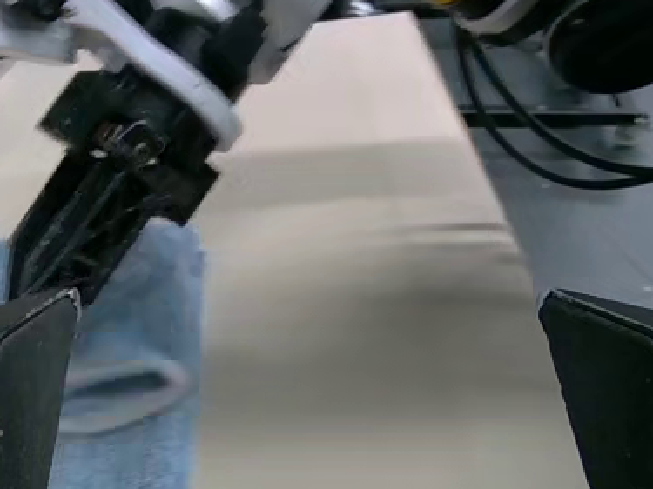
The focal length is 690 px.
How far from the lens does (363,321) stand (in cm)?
31.5

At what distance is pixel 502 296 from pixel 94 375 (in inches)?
7.33

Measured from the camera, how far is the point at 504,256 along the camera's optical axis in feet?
1.152

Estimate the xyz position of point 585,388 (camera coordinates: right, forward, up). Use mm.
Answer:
(33, 92, -19)

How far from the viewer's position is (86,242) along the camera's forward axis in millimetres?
250

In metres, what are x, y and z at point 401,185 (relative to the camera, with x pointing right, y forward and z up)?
(0.043, 0.415, 0.035)

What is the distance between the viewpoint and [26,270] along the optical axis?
25.2 cm

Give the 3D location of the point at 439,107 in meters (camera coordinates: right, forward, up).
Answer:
(0.078, 0.501, 0.097)

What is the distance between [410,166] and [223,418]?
0.222 m

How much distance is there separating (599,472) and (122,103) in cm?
21.1

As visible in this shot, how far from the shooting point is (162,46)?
0.274 meters

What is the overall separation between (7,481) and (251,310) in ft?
0.830

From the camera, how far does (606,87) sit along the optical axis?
32.5 centimetres

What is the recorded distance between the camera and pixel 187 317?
0.316 metres

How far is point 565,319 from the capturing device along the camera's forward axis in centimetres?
9.8

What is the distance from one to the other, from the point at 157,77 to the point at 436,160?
8.87 inches

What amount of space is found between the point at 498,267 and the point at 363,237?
7.1 centimetres

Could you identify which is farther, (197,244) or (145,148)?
(197,244)

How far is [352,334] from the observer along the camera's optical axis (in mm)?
308

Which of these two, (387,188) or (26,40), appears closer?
(26,40)
